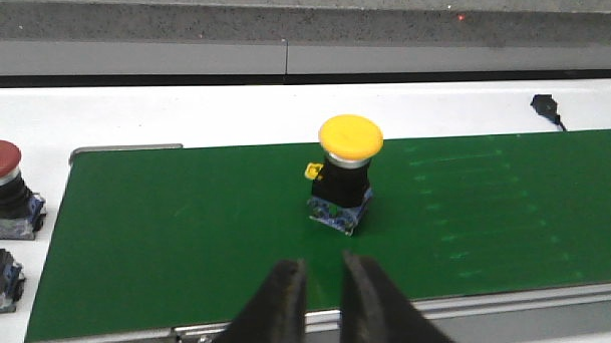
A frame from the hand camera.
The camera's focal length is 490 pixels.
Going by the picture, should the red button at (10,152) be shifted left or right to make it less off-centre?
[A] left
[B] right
B
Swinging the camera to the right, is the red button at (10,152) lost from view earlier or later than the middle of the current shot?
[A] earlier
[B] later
A
